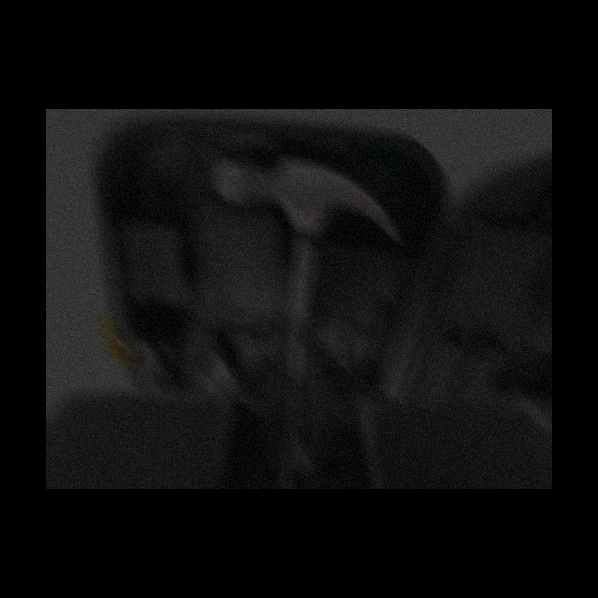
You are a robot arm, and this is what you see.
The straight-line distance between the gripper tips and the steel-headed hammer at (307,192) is 0.07 m.
